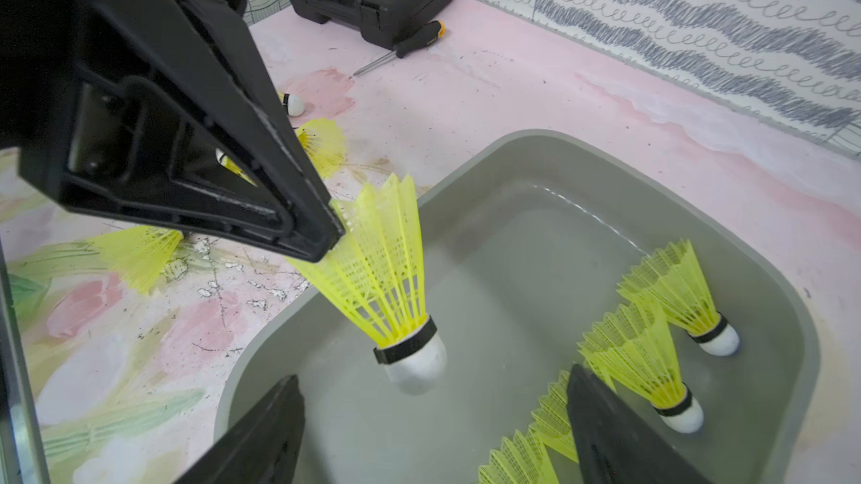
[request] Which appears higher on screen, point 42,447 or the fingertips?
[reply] The fingertips.
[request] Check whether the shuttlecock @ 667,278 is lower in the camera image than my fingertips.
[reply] No.
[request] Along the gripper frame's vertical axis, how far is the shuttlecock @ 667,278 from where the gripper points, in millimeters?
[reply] 59 mm down.
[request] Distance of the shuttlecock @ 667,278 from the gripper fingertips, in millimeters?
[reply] About 219 mm.
